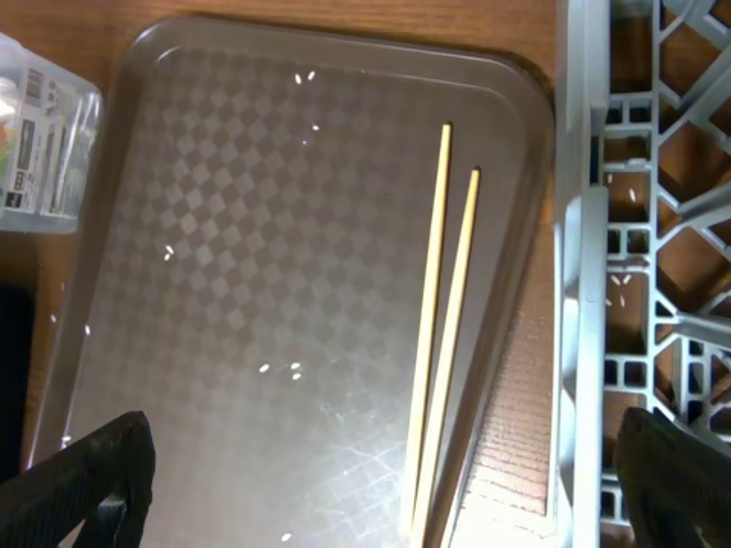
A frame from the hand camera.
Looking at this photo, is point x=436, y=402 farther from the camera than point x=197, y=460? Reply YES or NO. NO.
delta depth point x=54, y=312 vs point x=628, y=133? 13.5 cm.
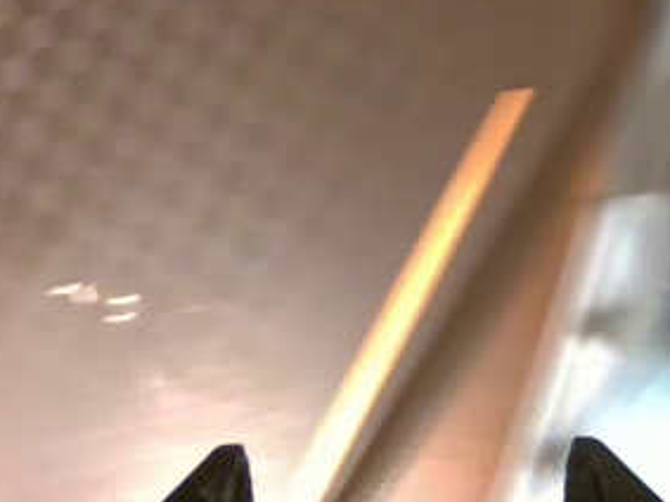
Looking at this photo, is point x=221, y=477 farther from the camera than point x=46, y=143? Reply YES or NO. NO.
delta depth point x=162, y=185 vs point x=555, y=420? 7.4 cm.
